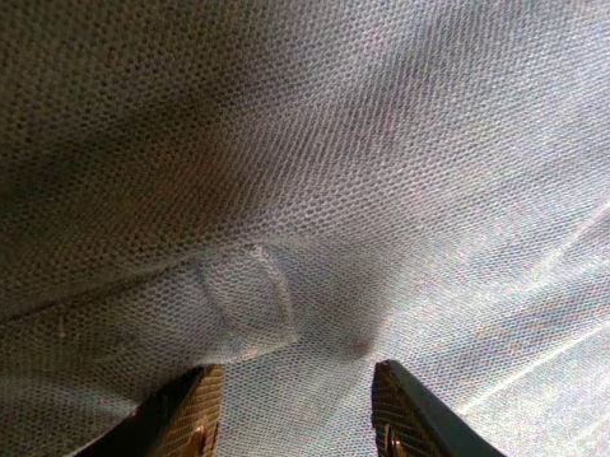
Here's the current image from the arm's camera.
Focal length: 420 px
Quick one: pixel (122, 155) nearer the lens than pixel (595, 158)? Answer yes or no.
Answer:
yes
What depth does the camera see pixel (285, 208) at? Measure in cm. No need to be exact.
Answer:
8 centimetres
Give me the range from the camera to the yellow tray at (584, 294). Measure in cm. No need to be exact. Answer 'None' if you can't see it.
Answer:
None
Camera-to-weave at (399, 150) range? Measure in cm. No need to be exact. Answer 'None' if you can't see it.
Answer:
9 centimetres
